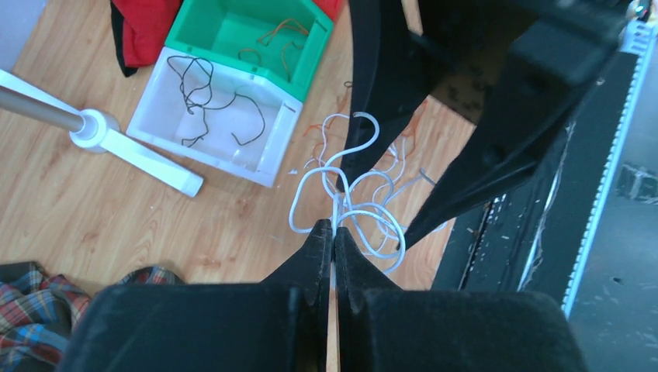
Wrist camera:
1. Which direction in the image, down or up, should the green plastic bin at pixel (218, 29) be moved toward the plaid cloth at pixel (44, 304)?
down
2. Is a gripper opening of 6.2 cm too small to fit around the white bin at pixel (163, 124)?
yes
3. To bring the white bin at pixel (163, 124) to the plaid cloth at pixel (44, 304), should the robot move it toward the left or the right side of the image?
left
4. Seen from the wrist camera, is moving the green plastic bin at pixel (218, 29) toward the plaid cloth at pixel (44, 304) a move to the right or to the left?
left
